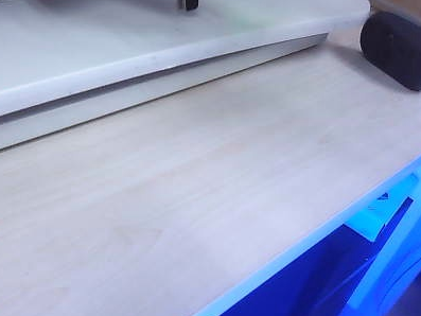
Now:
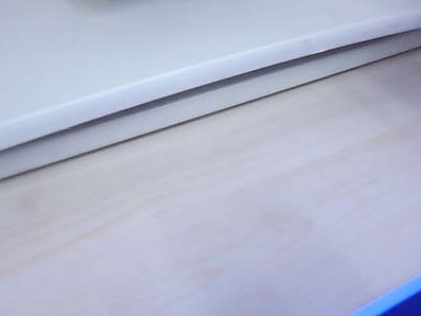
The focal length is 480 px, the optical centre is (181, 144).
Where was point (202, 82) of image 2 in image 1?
[49, 97]
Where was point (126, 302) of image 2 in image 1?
out of view
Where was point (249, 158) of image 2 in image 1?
[102, 173]
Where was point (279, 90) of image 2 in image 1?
[133, 105]
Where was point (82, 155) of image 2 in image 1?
out of view
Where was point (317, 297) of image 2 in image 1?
[163, 305]
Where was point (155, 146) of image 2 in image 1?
[2, 165]
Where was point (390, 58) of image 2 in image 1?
[236, 74]
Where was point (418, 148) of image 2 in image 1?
[257, 157]
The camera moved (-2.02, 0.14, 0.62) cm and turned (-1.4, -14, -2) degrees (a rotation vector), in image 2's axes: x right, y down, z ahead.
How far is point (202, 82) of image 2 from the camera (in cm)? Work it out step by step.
In image 1: (49, 97)
Lens distortion: small
Without the rotation = (49, 97) rotated by (1.4, 14, 2) degrees = (171, 85)
Disparity in x = 171 - 202 = -31 px
Pixels from centre = 171 - 181 = -10 px
Depth = (focal length × move right - pixels from centre × move ahead) / disparity = (480 × (-2.02) - (-10) × 0.62) / (-31) = (-969.6 - (-6.2)) / (-31) = -963.4 / (-31) = 31.1 cm
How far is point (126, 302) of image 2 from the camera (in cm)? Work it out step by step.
In image 1: out of view, so can't triangulate
Depth by eye ≈ 24.5 cm
